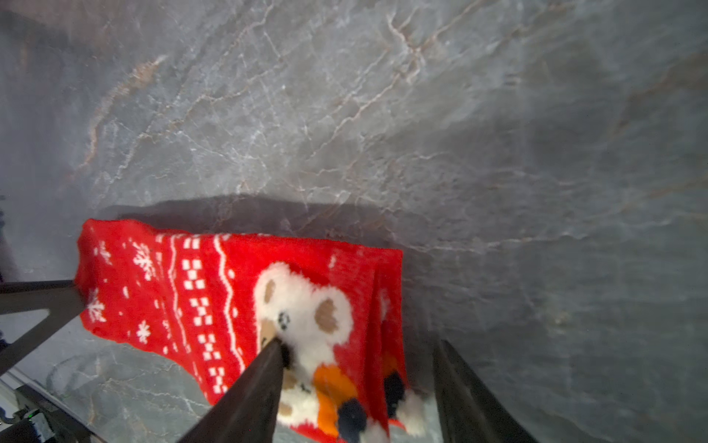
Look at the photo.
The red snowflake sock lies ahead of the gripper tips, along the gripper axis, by 3.3 cm.
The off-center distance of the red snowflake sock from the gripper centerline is 8.5 cm to the left.
